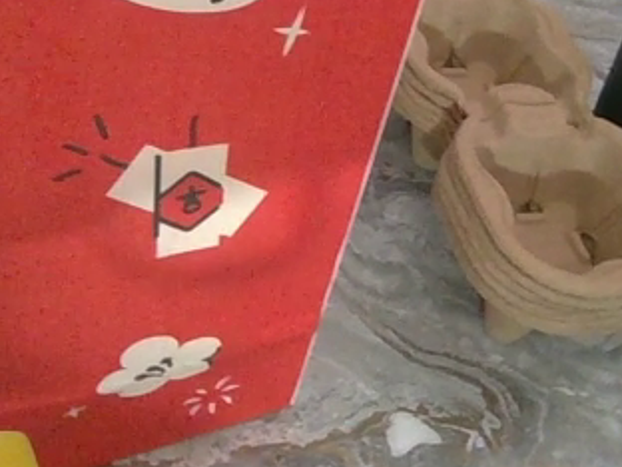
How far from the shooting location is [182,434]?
0.290m

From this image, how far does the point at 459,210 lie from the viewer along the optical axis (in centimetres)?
31.7

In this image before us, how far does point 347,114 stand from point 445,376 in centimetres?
16.9

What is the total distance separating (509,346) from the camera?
348 millimetres

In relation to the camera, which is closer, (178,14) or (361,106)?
(178,14)

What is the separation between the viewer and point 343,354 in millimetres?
331

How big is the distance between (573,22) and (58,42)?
0.480 meters

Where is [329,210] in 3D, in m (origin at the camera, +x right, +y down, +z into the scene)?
(0.006, -0.007, 0.224)

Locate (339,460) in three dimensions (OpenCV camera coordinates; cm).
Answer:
(1.1, 8.5, 30.0)

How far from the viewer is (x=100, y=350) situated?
9.03 inches

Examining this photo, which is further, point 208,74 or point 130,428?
point 130,428

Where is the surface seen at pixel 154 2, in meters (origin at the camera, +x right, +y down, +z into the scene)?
(-0.030, -0.045, 0.155)

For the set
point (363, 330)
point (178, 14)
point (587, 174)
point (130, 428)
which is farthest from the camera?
point (587, 174)

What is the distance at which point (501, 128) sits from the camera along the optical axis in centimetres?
34.6

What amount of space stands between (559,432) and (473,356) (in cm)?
4.8

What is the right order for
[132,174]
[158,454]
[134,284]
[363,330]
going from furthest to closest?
[363,330]
[158,454]
[134,284]
[132,174]

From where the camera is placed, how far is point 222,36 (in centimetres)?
16.6

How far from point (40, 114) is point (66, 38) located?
0.018 metres

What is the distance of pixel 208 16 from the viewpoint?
0.530 ft

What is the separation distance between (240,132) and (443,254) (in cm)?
20.8

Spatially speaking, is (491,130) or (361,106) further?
(491,130)

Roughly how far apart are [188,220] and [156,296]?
29mm

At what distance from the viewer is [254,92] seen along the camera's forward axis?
0.181m
